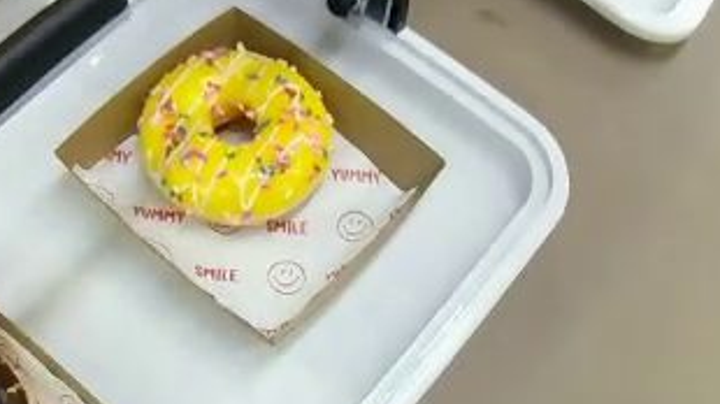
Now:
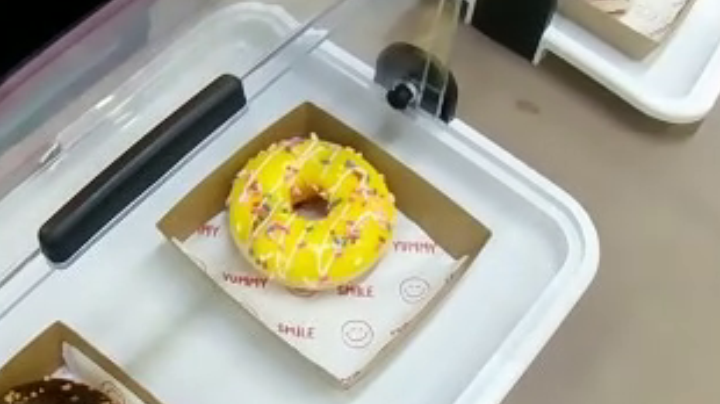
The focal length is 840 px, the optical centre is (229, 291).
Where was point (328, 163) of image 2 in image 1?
[256, 79]
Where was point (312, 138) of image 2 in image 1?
[238, 49]
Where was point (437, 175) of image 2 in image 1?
[385, 94]
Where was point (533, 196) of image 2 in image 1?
[494, 120]
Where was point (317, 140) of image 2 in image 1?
[244, 51]
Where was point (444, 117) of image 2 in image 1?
[393, 26]
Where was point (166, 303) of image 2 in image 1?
[67, 242]
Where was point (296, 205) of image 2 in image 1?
[217, 127]
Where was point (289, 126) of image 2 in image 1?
[213, 35]
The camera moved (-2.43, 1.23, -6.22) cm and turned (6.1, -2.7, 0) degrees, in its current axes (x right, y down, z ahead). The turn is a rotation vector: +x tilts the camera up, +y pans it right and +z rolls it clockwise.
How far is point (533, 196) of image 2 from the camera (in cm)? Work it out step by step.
Same point in image 1: (494, 120)
Lens distortion: too large to triangulate
Depth by eye ≈ 47.9 cm
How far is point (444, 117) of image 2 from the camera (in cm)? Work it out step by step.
Same point in image 1: (393, 26)
Lens distortion: too large to triangulate
Depth by eye ≈ 48.8 cm
